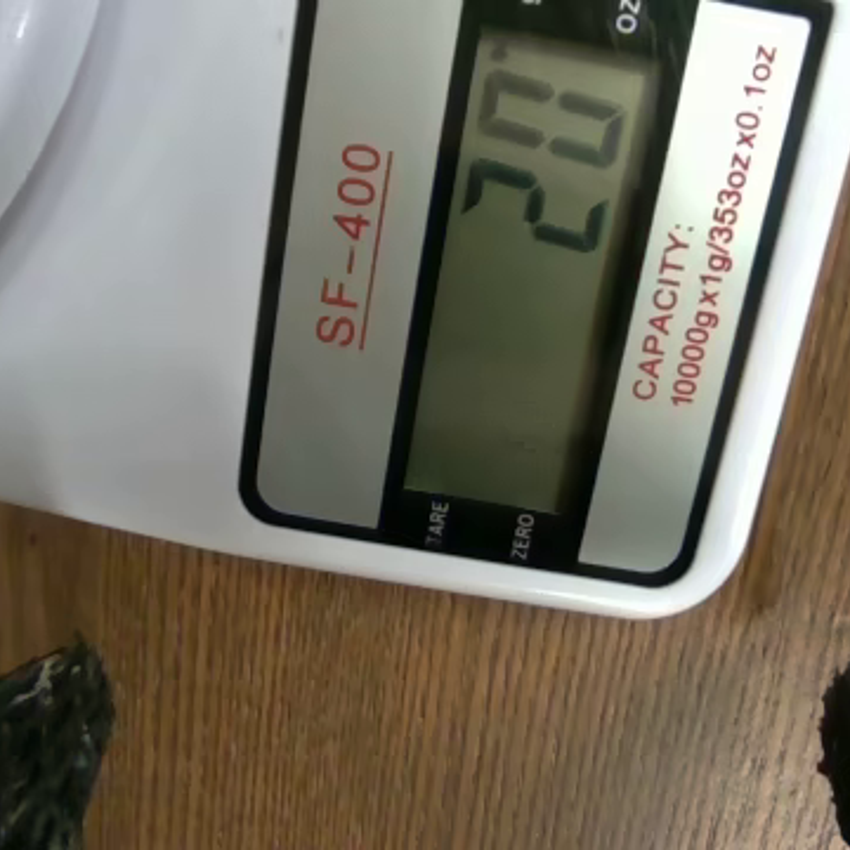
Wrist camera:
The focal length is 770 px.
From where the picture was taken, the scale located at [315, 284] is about 87 mm away.
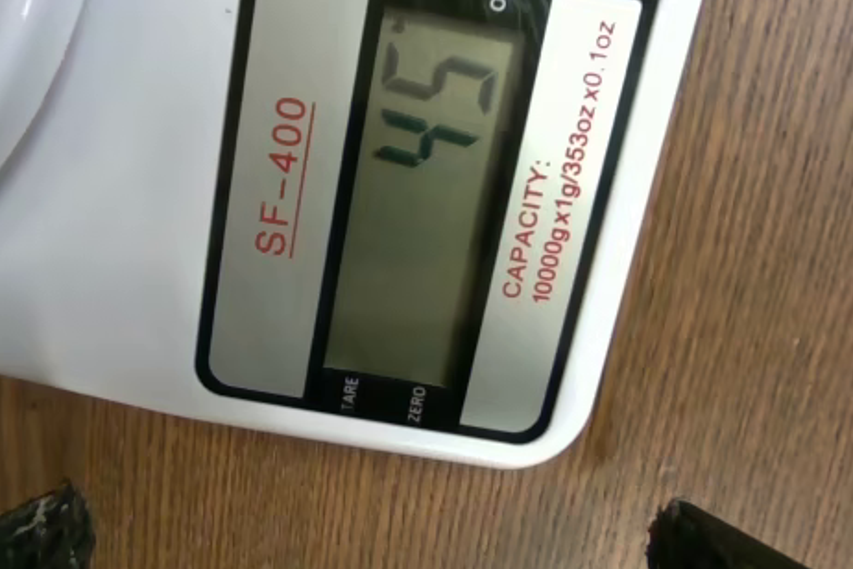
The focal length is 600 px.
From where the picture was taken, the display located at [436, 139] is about 86 mm away.
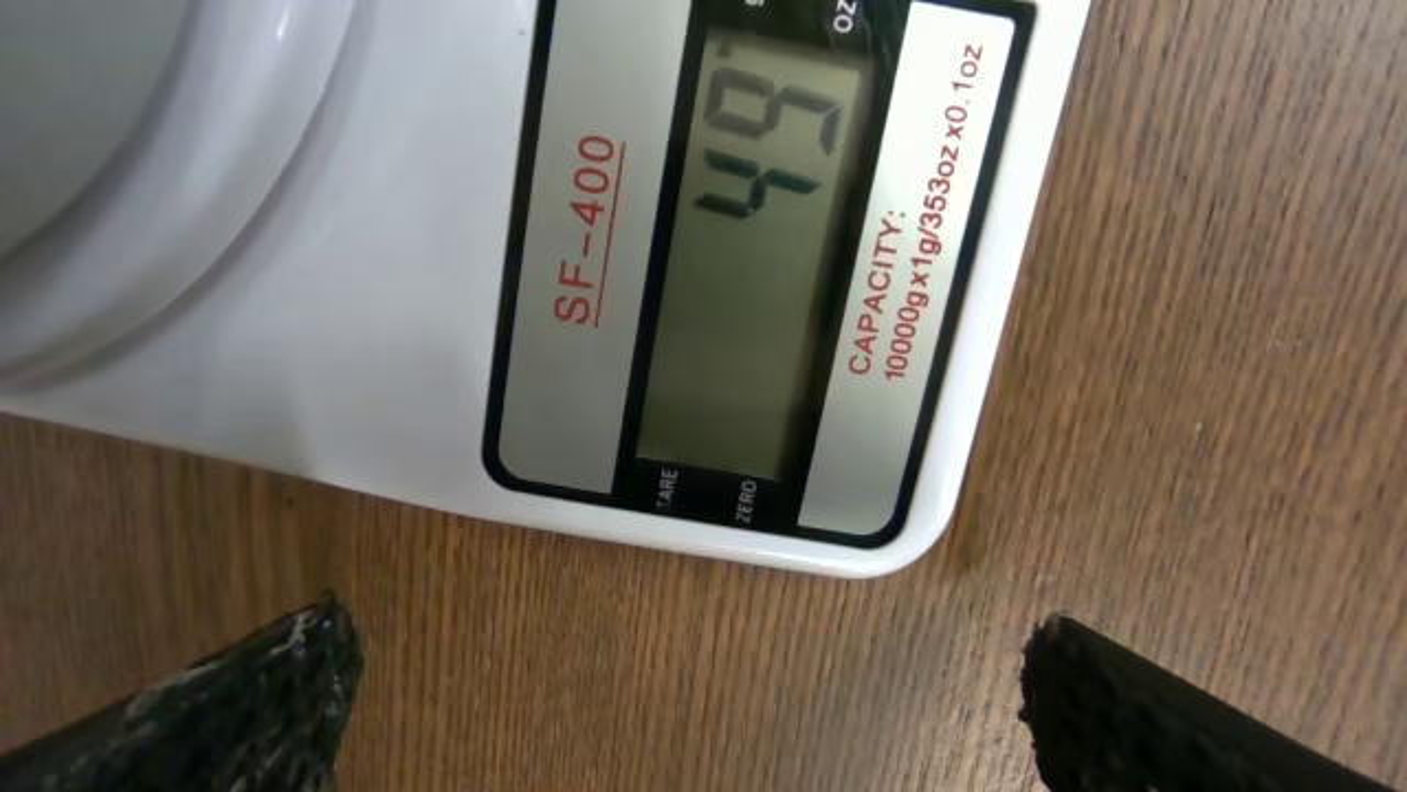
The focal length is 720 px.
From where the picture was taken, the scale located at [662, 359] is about 90 mm away.
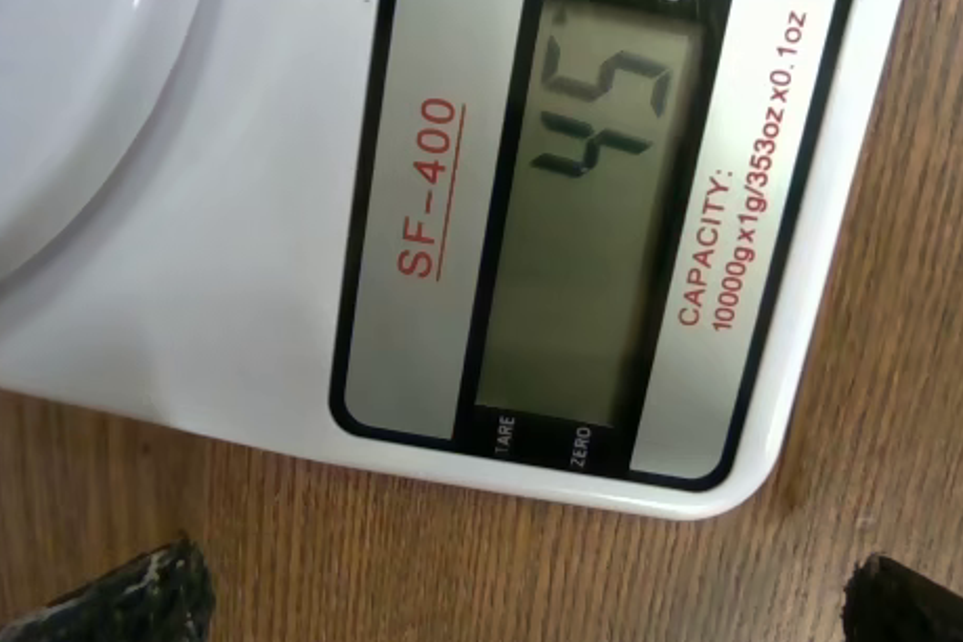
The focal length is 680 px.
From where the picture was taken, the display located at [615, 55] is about 83 mm away.
